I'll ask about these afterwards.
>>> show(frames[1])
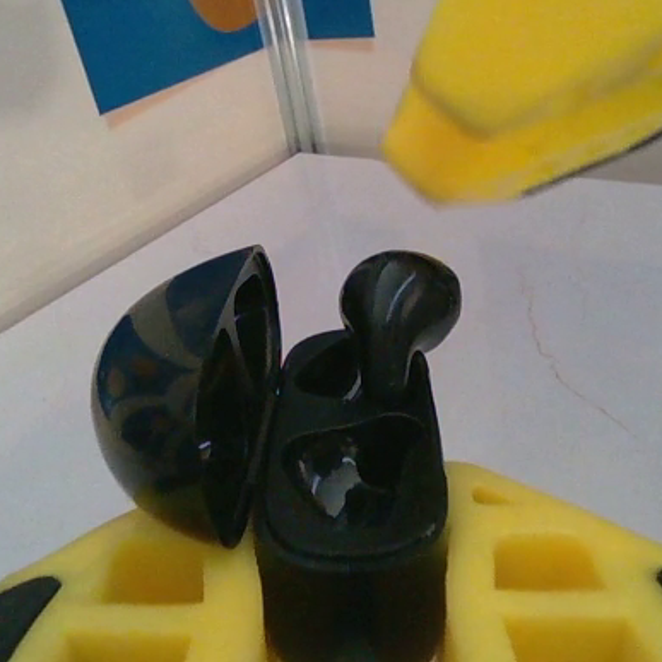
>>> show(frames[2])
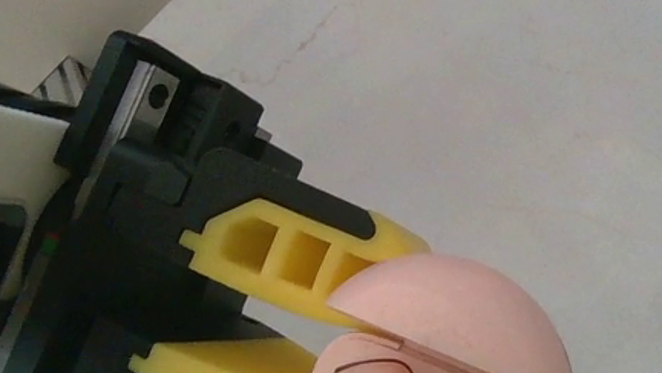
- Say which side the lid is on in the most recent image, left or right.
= right
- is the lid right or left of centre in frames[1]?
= left
